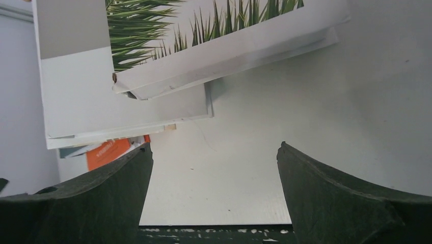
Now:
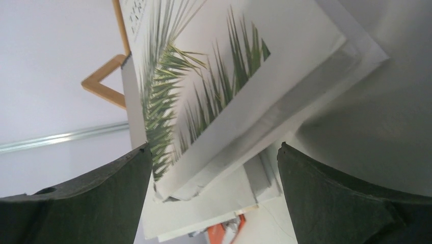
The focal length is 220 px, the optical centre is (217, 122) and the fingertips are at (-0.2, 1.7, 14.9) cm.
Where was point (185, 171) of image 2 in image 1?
[170, 68]
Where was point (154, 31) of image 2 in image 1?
out of view
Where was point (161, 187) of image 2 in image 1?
[125, 78]
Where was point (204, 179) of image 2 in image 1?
[182, 81]
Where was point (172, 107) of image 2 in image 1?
[172, 6]
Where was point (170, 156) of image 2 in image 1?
[152, 51]
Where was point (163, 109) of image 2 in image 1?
[154, 3]
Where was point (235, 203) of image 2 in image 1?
[186, 111]
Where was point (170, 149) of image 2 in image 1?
[156, 44]
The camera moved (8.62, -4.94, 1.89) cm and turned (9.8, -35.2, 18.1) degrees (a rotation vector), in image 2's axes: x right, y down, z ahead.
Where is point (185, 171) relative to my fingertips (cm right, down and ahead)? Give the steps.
Same point in image 1: (170, 68)
Lens distortion: small
With the camera's turn undone = (170, 68) rotated by (-9.8, 35.2, -18.1) degrees = (299, 101)
Disparity in x = 299 - 185 = 114 px
Pixels from centre = 299 - 217 = 82 px
Depth = (focal length * move right - pixels from centre * move ahead) / disparity = (220 * 8.62 - 82 * 1.89) / 114 = (1896.4 - 154.98) / 114 = 1741.42 / 114 = 15.3 cm
Right of the camera = (x - centre x) * depth / focal length = (185 - 217) * 15.3 / 220 = -2.2 cm
Down from the camera = (y - centre y) * depth / focal length = (171 - 122) * 15.3 / 220 = 3.4 cm
From the fingertips = (right, down, depth) - fingertips = (-2.2, 3.4, 15.3) - (-0.2, 1.7, 14.9) = (-2.0, 1.7, 0.4) cm
Would the fingertips close on that exact spot? maybe
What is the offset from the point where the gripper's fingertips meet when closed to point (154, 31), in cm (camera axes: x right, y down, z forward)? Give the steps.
Same point in image 1: out of view, so can't triangulate
Estimated depth ≈ 18.7 cm
Right of the camera = (x - centre x) * depth / focal length = (154 - 217) * 18.7 / 220 = -5.4 cm
Down from the camera = (y - centre y) * depth / focal length = (31 - 122) * 18.7 / 220 = -7.7 cm
From the fingertips = (right, down, depth) - fingertips = (-5.4, -7.7, 18.7) - (-0.2, 1.7, 14.9) = (-5.2, -9.4, 3.8) cm
Would the fingertips close on that exact spot? no
